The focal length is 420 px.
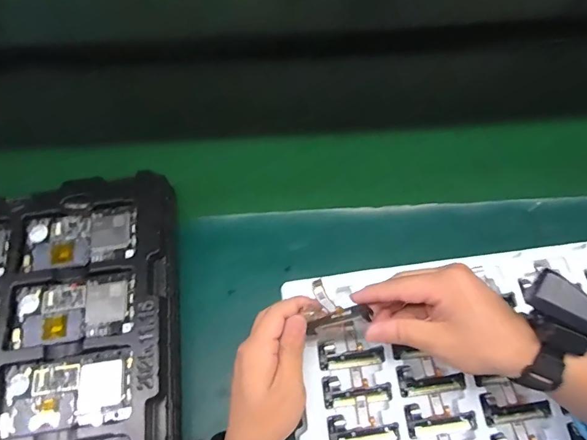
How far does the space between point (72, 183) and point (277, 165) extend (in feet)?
0.976

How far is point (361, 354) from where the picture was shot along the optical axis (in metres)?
0.432

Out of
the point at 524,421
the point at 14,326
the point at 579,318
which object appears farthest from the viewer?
the point at 14,326

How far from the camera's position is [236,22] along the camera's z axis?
34.09 inches

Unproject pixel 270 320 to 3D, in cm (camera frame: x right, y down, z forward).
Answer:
(-2.0, 9.0, 36.8)

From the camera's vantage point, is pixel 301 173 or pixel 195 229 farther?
pixel 301 173

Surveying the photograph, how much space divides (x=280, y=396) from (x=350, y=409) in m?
0.108

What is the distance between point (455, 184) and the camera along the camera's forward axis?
628mm

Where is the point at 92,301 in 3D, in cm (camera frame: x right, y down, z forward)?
(-21.1, 8.7, 45.3)

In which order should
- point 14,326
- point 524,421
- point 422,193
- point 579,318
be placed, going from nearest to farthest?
point 579,318 < point 524,421 < point 14,326 < point 422,193

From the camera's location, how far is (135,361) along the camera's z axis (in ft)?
1.369

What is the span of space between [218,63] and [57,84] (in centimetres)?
22.3

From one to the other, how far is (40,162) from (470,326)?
1.815 ft

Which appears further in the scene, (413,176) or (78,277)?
(413,176)

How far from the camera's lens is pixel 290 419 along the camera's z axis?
0.344 meters

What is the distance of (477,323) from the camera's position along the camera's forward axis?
30.8 cm

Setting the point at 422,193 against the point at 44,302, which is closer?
the point at 44,302

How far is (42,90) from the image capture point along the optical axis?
24.30 inches

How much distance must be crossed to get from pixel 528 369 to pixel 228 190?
19.70 inches

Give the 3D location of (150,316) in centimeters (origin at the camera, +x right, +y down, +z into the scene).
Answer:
(-14.5, 10.0, 43.3)

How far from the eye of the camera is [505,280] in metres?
0.447

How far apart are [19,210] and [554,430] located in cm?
62.0

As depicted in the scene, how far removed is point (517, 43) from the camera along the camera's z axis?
69.6 cm
